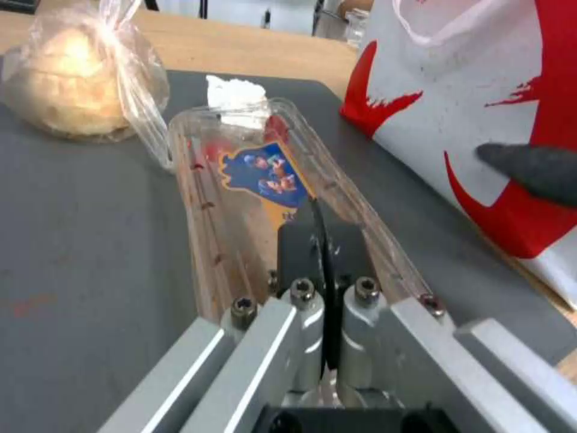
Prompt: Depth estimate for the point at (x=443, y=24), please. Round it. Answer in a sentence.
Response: Its depth is about 0.23 m.

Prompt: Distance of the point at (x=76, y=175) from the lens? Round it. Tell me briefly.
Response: Roughly 0.20 m.

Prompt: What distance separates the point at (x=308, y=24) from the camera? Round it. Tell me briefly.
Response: Around 3.13 m.

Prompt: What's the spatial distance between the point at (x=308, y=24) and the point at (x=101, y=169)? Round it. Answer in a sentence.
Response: I get 3.31 m.

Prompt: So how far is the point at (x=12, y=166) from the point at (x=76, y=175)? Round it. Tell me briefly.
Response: Close to 0.04 m.

